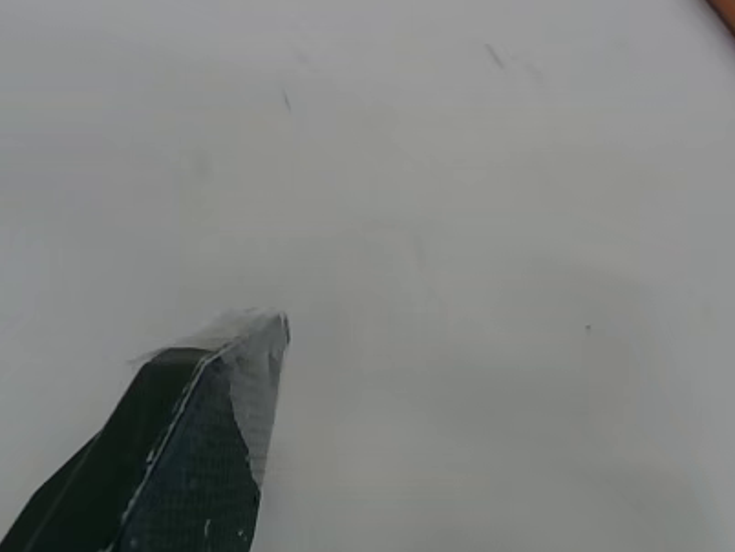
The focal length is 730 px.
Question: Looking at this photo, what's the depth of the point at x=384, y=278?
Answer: Roughly 137 millimetres

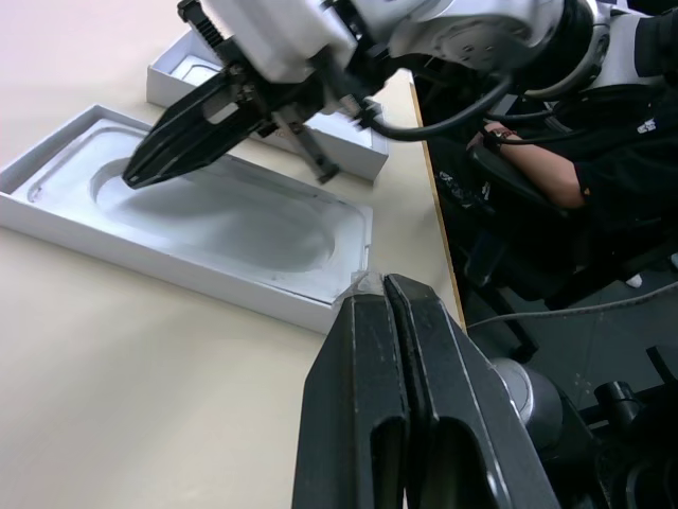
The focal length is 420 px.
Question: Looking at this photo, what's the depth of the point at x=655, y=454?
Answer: Roughly 288 millimetres

